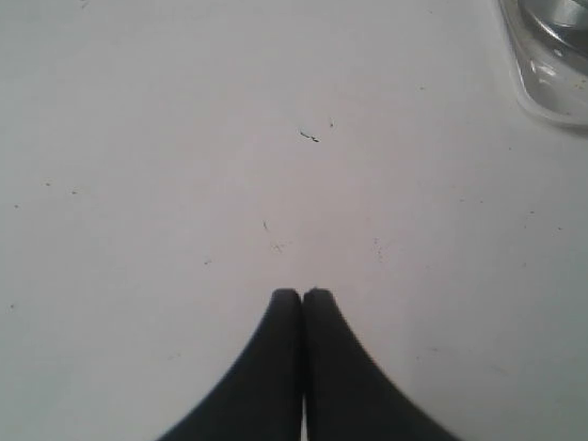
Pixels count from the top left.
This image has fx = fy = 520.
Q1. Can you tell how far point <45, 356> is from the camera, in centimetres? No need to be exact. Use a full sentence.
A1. The distance from the camera to point <45, 356> is 23 cm.

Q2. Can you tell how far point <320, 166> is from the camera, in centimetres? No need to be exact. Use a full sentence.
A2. The distance from the camera to point <320, 166> is 29 cm.

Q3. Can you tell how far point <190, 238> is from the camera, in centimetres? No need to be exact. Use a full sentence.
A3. The distance from the camera to point <190, 238> is 27 cm.

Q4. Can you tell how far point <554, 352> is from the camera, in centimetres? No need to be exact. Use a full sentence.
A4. The distance from the camera to point <554, 352> is 22 cm.

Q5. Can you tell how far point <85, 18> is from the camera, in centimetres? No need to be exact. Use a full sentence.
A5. The distance from the camera to point <85, 18> is 41 cm.

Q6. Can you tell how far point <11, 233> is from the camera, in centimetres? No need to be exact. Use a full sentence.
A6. The distance from the camera to point <11, 233> is 28 cm.

